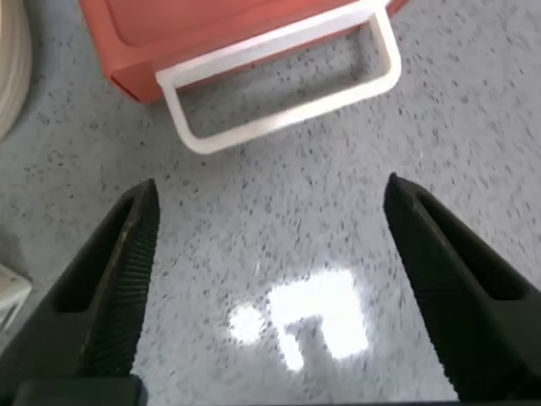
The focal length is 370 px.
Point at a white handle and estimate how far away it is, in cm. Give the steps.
Location: (347, 16)
Opposite edges: (172, 116), (395, 38)
Apparent size = √((395 − 172)² + (116 − 38)²) = 236 px
Physical size ≈ 14.8 cm
Depth = focal length × physical size ÷ apparent size = 370 × 14.8 ÷ 236 = 23.2 cm
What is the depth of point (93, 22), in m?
0.195
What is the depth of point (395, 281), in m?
0.286
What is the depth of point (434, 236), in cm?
9.0
